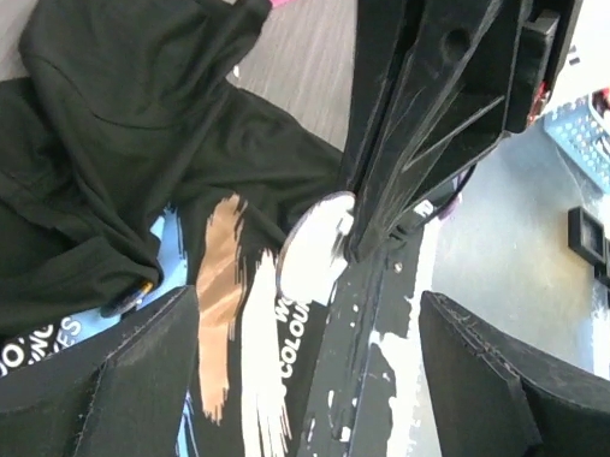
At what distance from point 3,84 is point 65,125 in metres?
0.051

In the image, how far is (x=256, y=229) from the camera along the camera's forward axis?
0.438 metres

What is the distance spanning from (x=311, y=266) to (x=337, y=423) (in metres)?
0.317

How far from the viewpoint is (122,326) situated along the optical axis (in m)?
0.111

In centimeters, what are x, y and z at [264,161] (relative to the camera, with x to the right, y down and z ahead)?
(-3.5, -5.8, 45.1)

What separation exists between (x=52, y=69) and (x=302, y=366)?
29.7 cm

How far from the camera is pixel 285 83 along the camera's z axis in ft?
1.737

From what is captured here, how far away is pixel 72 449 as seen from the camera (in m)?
0.072

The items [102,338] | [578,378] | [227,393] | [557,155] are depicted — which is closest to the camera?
[578,378]

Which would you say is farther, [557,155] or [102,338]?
[557,155]

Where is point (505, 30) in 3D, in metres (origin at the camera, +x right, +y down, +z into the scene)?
(0.064, -0.062, 0.163)

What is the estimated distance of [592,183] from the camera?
874 millimetres

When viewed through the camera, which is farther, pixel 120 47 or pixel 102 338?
pixel 120 47

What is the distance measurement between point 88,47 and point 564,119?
681mm

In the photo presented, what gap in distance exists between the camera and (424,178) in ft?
0.659

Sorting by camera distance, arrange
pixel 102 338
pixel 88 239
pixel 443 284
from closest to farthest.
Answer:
pixel 102 338 < pixel 88 239 < pixel 443 284

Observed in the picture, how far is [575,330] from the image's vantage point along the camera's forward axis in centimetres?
71.7

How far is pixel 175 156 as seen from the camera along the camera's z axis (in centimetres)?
40.1

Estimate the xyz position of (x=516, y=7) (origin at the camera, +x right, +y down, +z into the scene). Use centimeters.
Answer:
(6.4, -6.6, 15.5)

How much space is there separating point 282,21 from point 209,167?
219 millimetres

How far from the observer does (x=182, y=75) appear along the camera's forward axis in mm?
441

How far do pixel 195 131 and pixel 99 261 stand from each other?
0.464 feet

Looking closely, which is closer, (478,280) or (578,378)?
(578,378)
